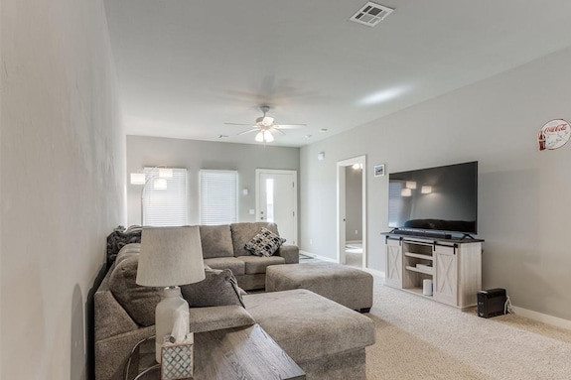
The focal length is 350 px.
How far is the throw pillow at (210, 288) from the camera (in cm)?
196.1
